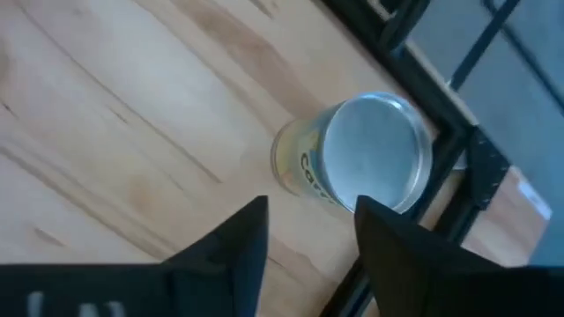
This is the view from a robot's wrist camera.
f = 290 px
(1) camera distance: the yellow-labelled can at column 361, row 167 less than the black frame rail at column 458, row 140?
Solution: yes
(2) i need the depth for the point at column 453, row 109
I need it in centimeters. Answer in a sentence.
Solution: The camera is separated from the point at column 453, row 109 by 27.3 centimeters.
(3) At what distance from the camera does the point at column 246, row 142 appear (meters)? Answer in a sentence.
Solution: Looking through the camera, the point at column 246, row 142 is about 0.226 meters away.
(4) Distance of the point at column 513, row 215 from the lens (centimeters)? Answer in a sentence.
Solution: From the viewpoint of this photo, the point at column 513, row 215 is 30.3 centimeters away.
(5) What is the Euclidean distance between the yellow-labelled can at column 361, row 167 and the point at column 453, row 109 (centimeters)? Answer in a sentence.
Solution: Measured in 3D, the distance from the yellow-labelled can at column 361, row 167 to the point at column 453, row 109 is 18.4 centimeters.
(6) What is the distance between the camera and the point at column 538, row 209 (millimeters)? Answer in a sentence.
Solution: Looking through the camera, the point at column 538, row 209 is about 325 millimeters away.
